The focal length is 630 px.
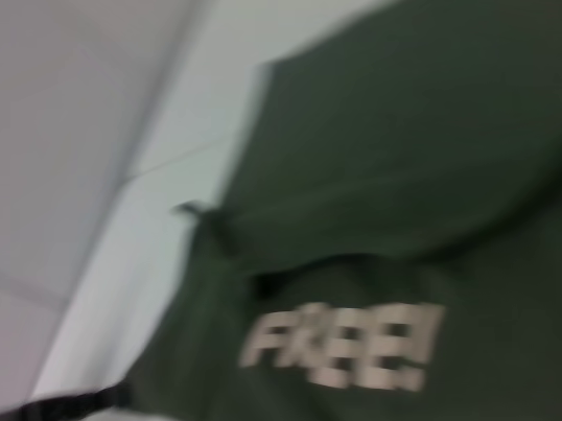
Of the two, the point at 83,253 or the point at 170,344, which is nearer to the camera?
the point at 170,344

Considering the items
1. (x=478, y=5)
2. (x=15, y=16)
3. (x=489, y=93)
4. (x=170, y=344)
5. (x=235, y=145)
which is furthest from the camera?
(x=15, y=16)

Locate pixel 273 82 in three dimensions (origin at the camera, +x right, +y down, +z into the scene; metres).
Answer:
(-0.009, -0.156, 0.775)

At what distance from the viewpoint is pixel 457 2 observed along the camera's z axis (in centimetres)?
54.8

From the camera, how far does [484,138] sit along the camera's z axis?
0.425m

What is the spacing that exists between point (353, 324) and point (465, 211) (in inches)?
4.12

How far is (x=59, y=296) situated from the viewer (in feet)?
2.960

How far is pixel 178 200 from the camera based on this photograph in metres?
0.832

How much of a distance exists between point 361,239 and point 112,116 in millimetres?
618

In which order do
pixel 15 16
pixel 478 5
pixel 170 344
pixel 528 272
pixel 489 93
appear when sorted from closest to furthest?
1. pixel 528 272
2. pixel 489 93
3. pixel 478 5
4. pixel 170 344
5. pixel 15 16

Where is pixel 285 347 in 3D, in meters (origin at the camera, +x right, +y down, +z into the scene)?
(0.004, 0.102, 0.471)

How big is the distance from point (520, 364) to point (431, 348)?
5.8 centimetres

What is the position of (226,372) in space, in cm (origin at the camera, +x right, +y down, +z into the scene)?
(-4.5, 13.2, 51.5)

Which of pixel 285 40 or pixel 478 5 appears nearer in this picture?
pixel 478 5

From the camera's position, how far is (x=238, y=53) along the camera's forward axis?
959mm

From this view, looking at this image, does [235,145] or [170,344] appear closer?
[170,344]

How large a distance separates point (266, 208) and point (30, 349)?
0.464 meters

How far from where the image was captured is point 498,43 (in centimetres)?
47.2

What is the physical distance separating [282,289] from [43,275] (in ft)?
1.659

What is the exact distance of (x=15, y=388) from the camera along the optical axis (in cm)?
85.6

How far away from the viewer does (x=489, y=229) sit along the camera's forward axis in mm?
375

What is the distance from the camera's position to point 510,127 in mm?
410

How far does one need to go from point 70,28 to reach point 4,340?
0.452m
